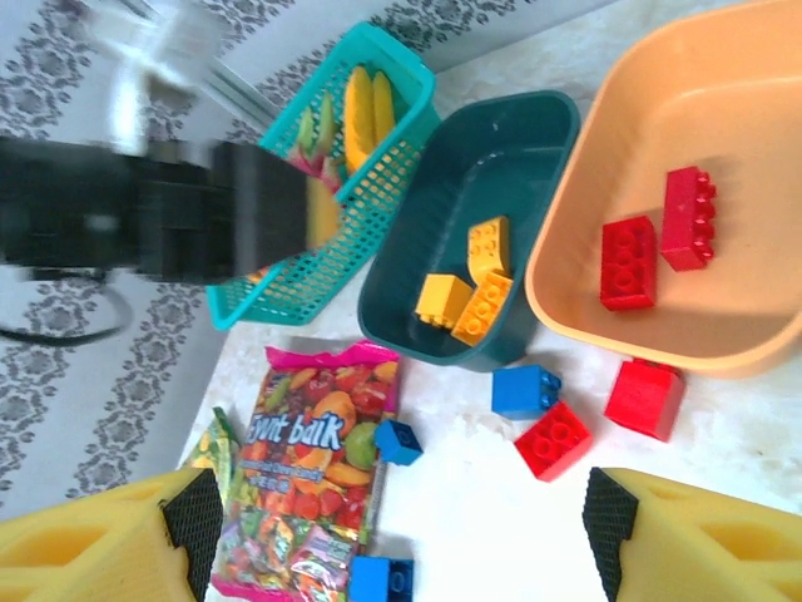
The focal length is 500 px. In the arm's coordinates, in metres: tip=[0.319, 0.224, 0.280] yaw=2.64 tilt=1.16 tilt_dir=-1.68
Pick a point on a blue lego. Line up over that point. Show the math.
Blue lego: at (528, 389)
Going straight down, the gripper lands at: (722, 569)
Error right in the image ≈ -0.081 m
Error up in the image ≈ 0.116 m
Image right, in the arm's axes = (cos(yaw), sin(yaw)) = (cos(2.64), sin(2.64)) = (-0.877, 0.481)
Image up, in the arm's axes = (-sin(yaw), cos(yaw)) = (-0.481, -0.877)
Move = error right × image right + error up × image up = -0.081 × (-0.877, 0.481) + 0.116 × (-0.481, -0.877) = (0.015, -0.141) m
New position = tip + move = (0.319, 0.224) + (0.015, -0.141) = (0.334, 0.083) m
Length of the move = √(0.015² + (-0.141)²) = 0.142 m
Lined up to begin with (within 0.02 m)? 0.142 ≥ 0.02, so no
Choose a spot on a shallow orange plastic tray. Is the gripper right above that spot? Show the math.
Shallow orange plastic tray: at (706, 94)
Going straight down, the gripper lands at: (722, 569)
Error right in the image ≈ 0.092 m (measured parallel to the ground, though from here the point appears left of the landing spot)
Error up in the image ≈ 0.314 m
Image right, in the arm's axes = (cos(yaw), sin(yaw)) = (cos(2.64), sin(2.64)) = (-0.877, 0.481)
Image up, in the arm's axes = (-sin(yaw), cos(yaw)) = (-0.481, -0.877)
Move = error right × image right + error up × image up = 0.092 × (-0.877, 0.481) + 0.314 × (-0.481, -0.877) = (-0.232, -0.231) m
New position = tip + move = (0.319, 0.224) + (-0.232, -0.231) = (0.087, -0.007) m
Length of the move = √((-0.232)² + (-0.231)²) = 0.327 m
Lined up (within 0.02 m)? 0.327 ≥ 0.02, so no
